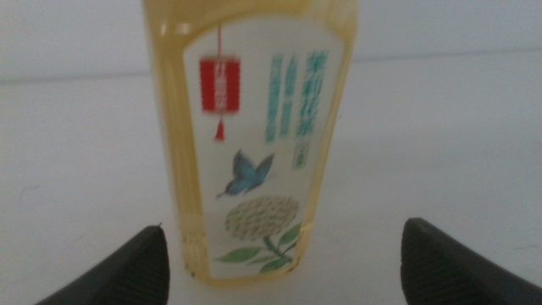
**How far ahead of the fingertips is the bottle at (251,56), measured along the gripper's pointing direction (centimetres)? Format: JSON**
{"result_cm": 1.8}

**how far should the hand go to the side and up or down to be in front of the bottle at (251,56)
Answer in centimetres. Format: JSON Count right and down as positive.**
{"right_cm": -1.0, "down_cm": -5.8}

